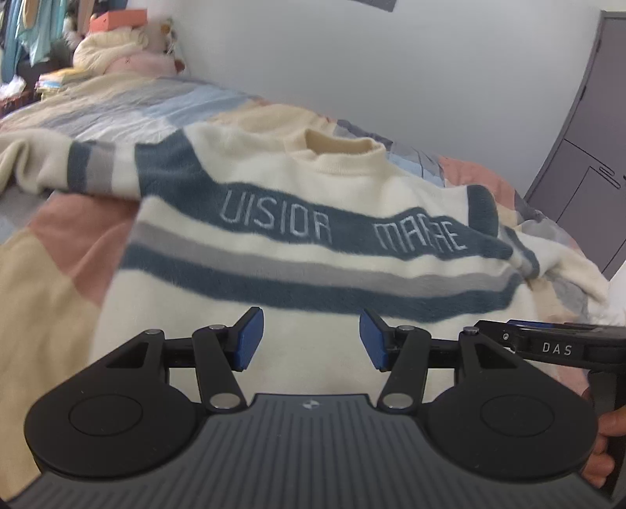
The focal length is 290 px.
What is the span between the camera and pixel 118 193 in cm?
26.1

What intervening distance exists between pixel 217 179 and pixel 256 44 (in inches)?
60.40

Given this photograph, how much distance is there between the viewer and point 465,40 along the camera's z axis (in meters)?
1.166

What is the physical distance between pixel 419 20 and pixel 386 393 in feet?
5.766

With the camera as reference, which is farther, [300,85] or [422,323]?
[300,85]

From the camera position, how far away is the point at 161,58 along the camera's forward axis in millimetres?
1293

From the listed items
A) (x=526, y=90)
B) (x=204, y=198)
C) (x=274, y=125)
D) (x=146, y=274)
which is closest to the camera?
(x=146, y=274)

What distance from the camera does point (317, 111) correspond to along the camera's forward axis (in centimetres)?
156.9

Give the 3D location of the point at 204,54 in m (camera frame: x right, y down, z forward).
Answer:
(-0.692, -1.195, 1.465)

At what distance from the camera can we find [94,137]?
0.347 metres

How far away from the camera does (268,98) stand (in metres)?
1.572

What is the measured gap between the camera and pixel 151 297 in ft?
0.638

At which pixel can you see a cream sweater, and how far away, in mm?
[313,188], 393 mm

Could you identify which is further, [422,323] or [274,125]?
[274,125]

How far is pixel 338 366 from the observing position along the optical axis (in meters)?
0.198

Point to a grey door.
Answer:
(586,165)

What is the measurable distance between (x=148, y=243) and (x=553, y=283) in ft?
2.012

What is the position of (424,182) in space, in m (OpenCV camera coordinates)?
(0.212, -0.120, 0.529)

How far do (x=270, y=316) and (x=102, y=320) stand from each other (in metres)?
0.130
